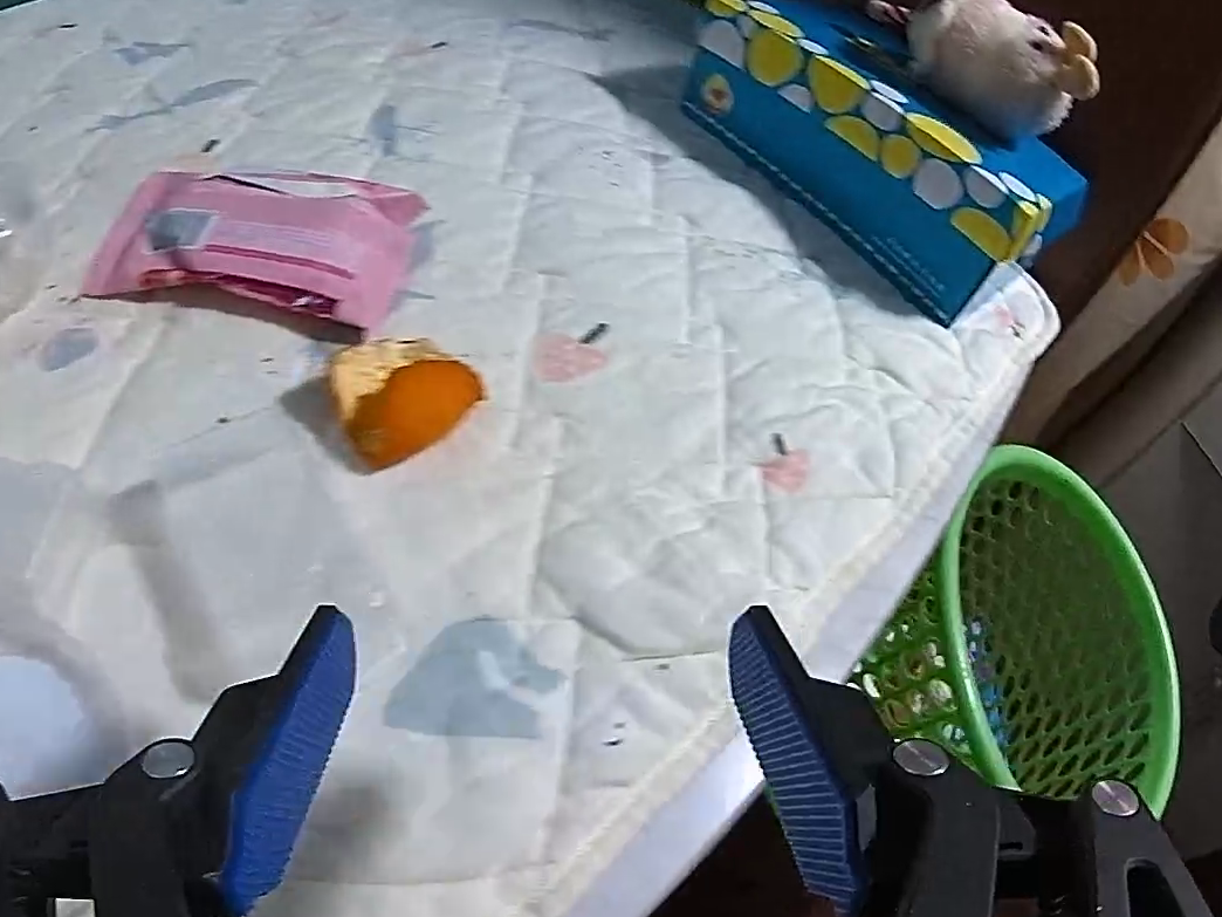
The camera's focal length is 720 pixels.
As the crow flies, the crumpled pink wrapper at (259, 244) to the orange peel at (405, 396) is 9.2 centimeters.
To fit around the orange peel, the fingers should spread 4.7 centimeters.
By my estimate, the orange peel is 21.8 centimeters from the camera.
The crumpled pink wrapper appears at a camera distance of 24.8 centimeters.
